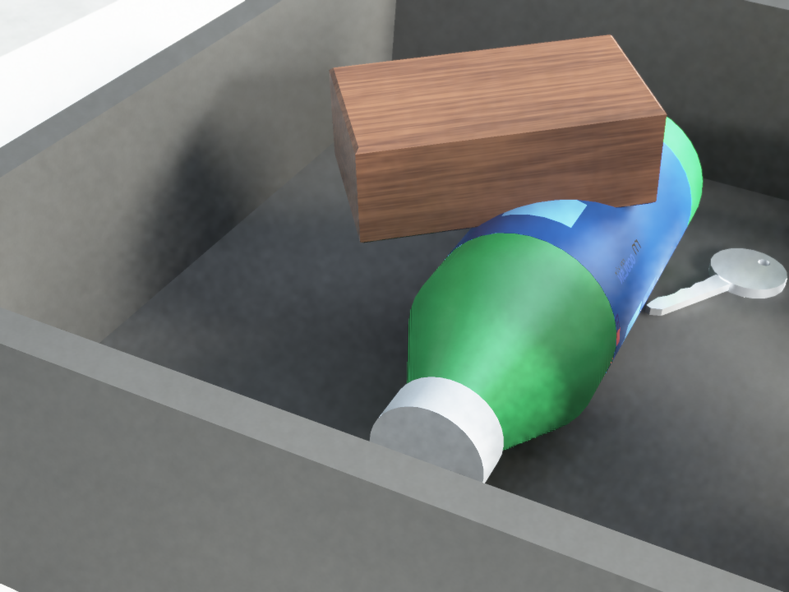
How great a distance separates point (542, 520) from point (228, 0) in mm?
445

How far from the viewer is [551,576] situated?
22.5cm

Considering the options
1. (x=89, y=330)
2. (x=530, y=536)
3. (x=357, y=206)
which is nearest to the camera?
(x=530, y=536)

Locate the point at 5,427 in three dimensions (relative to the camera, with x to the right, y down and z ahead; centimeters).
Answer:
(-8.3, 2.8, 27.2)

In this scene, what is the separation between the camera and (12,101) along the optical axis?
51.4cm

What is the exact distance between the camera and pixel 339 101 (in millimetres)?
358

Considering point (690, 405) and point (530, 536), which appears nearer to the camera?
point (530, 536)

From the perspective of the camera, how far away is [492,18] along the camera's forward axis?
0.50 metres

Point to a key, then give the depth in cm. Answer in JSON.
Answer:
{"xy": [730, 277], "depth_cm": 42.7}

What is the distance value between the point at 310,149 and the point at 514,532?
27.6 cm

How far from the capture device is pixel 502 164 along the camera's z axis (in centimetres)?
34.8

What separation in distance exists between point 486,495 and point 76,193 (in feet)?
0.55

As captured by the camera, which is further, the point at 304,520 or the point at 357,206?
the point at 357,206

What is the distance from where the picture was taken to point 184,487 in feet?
0.84

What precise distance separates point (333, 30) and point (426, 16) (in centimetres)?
5.8

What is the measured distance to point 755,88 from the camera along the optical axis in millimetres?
466

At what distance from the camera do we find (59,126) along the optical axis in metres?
0.34

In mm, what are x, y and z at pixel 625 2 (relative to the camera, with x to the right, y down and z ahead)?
(85, -108, 471)
